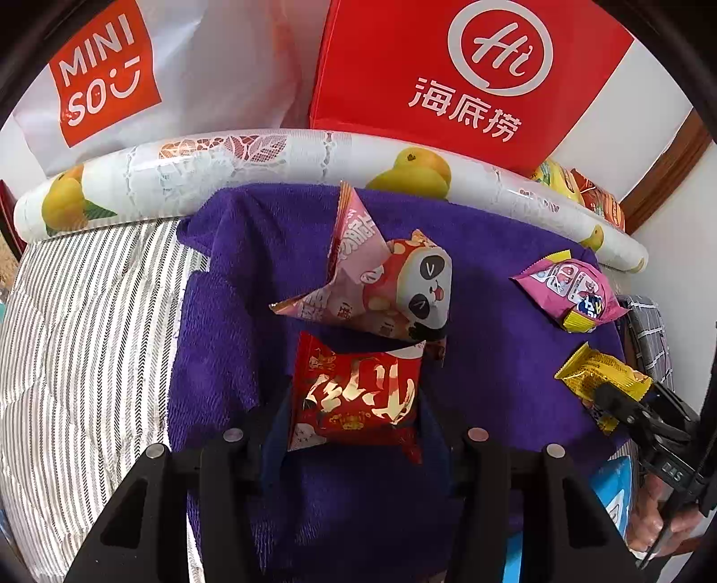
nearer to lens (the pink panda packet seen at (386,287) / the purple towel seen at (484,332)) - the pink panda packet
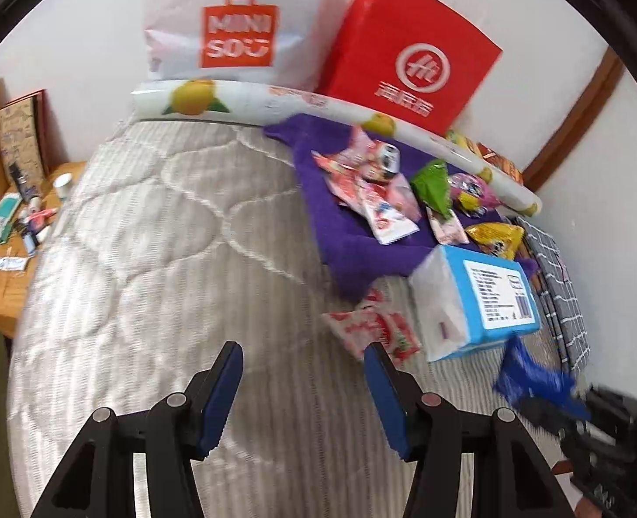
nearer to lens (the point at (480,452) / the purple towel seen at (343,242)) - the point at (480,452)
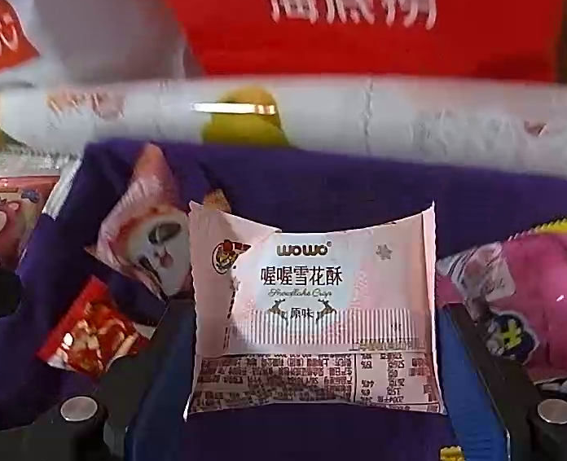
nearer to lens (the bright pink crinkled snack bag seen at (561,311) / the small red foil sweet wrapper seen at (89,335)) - the bright pink crinkled snack bag
